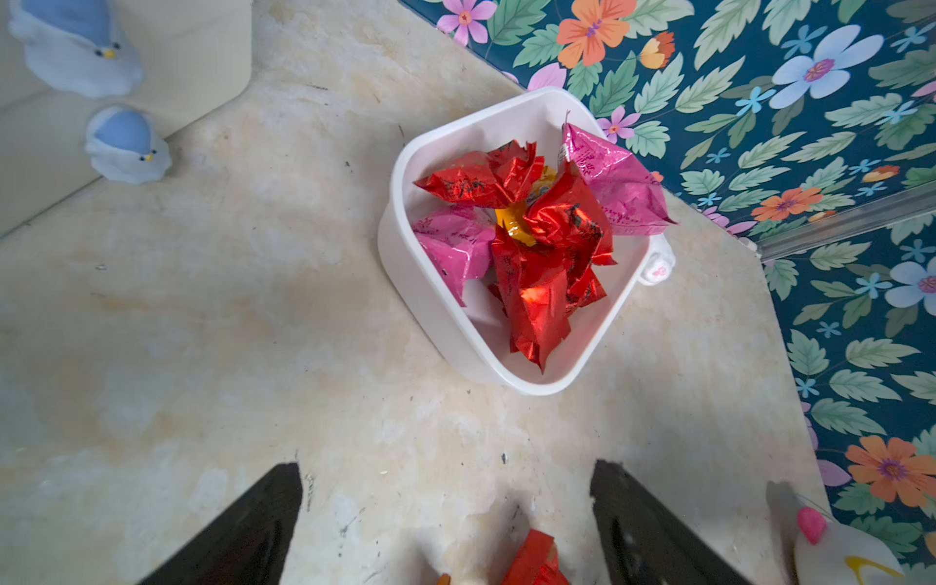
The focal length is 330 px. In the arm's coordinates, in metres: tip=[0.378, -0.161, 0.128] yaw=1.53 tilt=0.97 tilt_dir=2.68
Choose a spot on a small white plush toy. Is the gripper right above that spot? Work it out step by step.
Small white plush toy: pixel (125, 147)
Spot straight below the gripper: (353, 458)
Offset right in the picture ≈ -0.123 m
Offset up in the picture ≈ 0.121 m
Picture right, in the arm's axes = (cos(yaw), sin(yaw)) = (cos(1.53), sin(1.53)) = (0.041, 0.999)
Picture up, in the arm's axes = (-sin(yaw), cos(yaw)) = (-0.999, 0.041)
Move = offset right × picture right + offset up × picture up = -0.123 × (0.041, 0.999) + 0.121 × (-0.999, 0.041) = (-0.126, -0.118) m
Goal = tip + move = (0.378, -0.161) + (-0.126, -0.118) = (0.252, -0.279) m
Distance to move = √((-0.126)² + (-0.118)²) = 0.173 m
Lined up (within 0.02 m)? 0.173 ≥ 0.02, so no
